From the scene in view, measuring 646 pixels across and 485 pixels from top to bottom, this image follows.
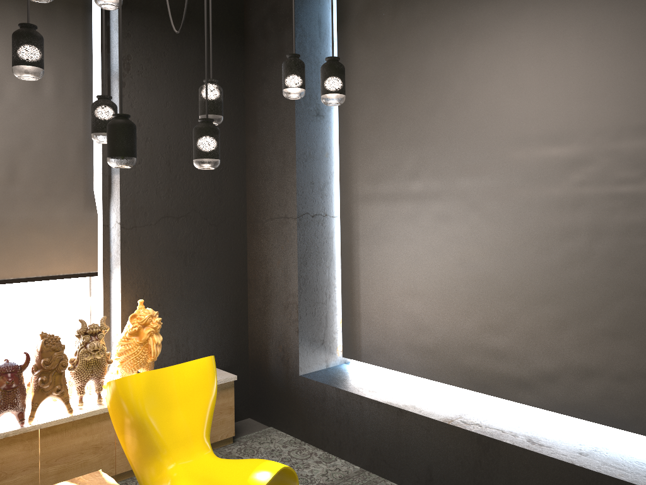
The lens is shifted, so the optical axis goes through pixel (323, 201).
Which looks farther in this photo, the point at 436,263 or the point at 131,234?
the point at 131,234

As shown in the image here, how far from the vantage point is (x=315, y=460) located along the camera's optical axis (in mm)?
3920

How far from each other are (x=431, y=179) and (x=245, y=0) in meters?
2.33

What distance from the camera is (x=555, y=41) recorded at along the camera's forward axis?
127 inches

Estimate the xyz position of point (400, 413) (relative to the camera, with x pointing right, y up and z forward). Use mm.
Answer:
(494, -1337, 3534)

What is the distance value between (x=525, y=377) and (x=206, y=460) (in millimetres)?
1924

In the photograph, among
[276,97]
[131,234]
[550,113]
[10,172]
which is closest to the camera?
[550,113]

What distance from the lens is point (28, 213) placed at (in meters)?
3.86

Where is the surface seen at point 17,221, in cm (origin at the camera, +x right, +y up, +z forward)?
(-209, -13, 382)

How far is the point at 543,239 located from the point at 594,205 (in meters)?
0.35

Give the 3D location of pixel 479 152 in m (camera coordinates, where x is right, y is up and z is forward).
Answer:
(1.01, 0.32, 3.60)

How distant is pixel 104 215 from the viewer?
4.21 m

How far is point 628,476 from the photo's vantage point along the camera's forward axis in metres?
2.59

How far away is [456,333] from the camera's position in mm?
3733

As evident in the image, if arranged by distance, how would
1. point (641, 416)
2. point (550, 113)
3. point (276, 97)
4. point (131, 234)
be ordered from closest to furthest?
point (641, 416), point (550, 113), point (131, 234), point (276, 97)

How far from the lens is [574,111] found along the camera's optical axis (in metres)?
3.15

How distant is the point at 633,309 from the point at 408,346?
5.17 ft

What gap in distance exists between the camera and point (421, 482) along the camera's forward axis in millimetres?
3415

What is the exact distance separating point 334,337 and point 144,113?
2.31 m

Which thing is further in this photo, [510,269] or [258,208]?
[258,208]

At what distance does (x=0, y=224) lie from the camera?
3744 mm

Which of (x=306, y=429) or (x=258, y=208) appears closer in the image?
(x=306, y=429)

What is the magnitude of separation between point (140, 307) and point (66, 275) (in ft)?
2.32
